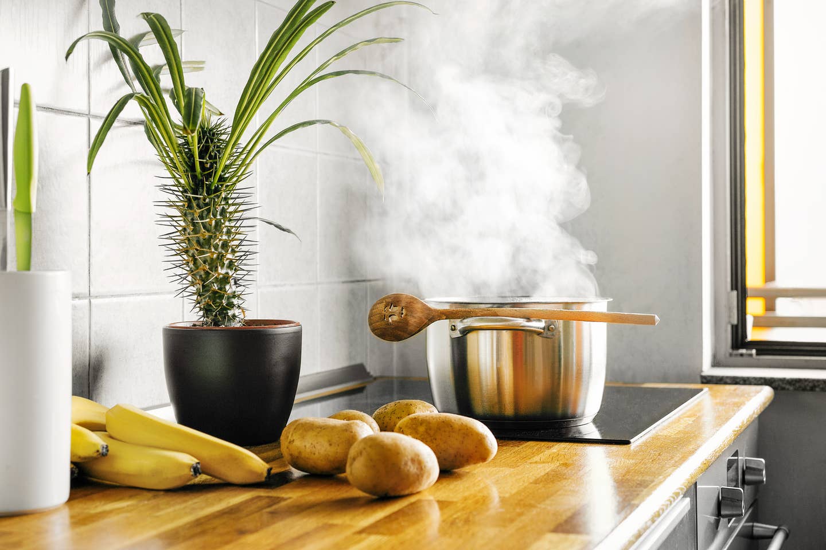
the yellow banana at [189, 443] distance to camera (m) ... 1.18
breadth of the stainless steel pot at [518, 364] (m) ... 0.19
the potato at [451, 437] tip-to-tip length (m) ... 0.09
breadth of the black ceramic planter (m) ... 0.14
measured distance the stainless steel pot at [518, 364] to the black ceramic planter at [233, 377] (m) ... 0.30
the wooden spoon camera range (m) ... 1.41
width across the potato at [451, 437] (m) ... 0.05
